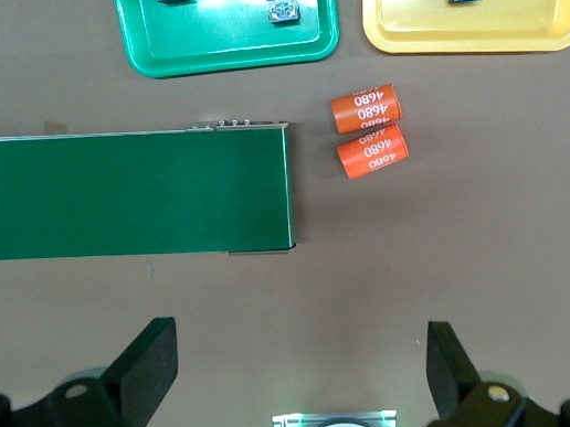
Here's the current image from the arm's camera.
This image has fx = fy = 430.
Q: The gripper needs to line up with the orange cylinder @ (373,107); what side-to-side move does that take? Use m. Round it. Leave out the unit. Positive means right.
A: +0.06
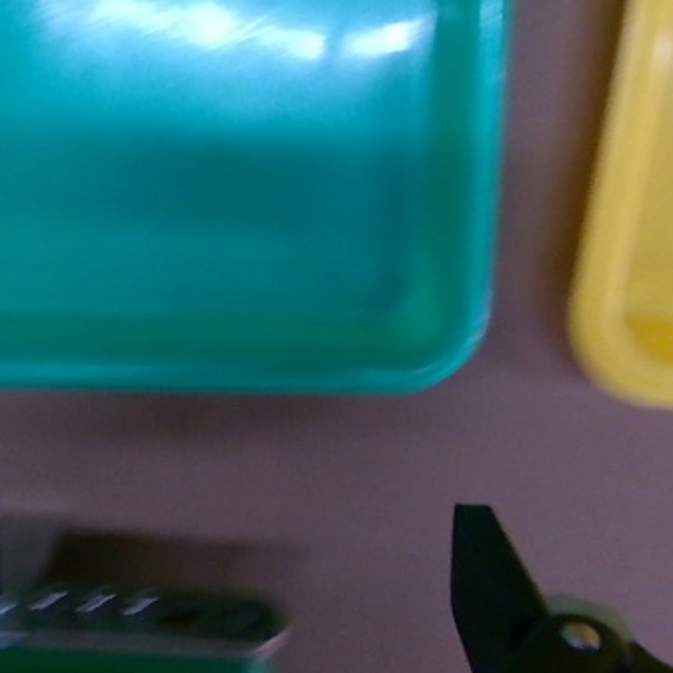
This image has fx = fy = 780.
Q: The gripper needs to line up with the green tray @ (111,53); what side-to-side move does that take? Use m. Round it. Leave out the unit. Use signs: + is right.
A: -0.05
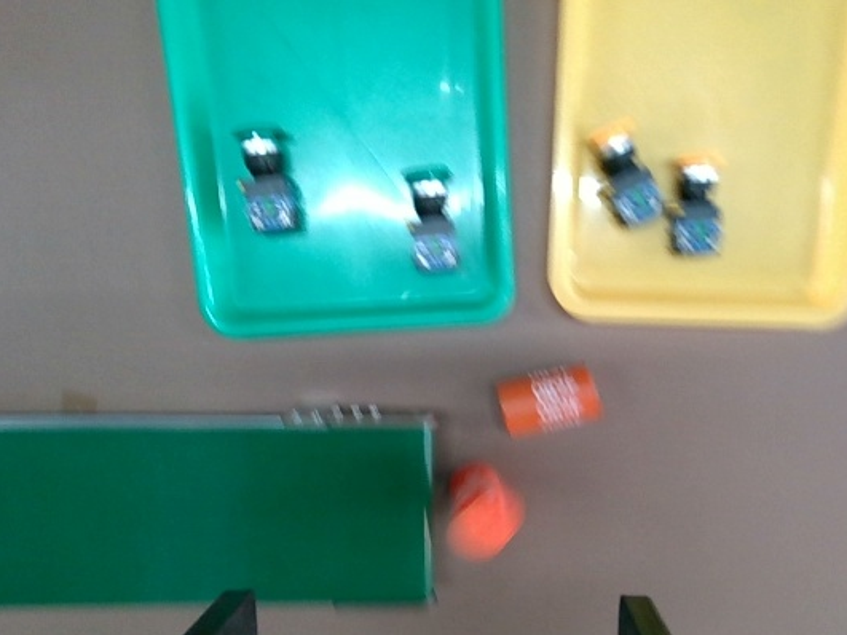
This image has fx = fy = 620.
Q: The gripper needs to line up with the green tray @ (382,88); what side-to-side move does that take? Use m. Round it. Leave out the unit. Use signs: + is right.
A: -0.07
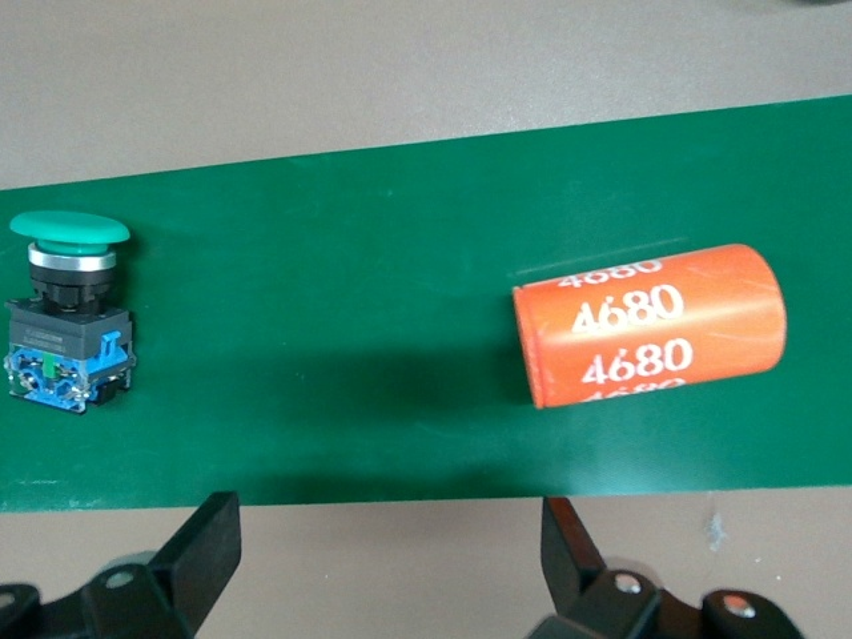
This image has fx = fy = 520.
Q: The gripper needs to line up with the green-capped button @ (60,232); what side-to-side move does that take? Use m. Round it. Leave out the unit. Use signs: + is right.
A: -0.13
